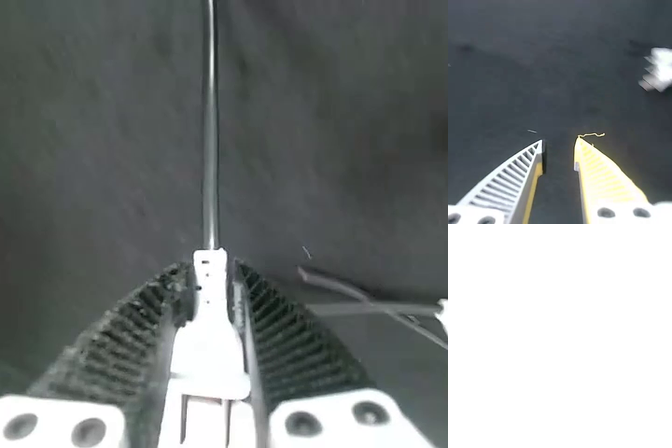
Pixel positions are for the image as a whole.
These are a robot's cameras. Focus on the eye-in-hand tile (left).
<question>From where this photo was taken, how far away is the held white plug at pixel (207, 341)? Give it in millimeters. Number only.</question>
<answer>126</answer>
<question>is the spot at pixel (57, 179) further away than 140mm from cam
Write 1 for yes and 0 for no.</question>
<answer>1</answer>
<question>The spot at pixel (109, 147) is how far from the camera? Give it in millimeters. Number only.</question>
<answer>187</answer>
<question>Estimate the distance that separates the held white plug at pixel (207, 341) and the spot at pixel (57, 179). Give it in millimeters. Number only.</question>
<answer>115</answer>
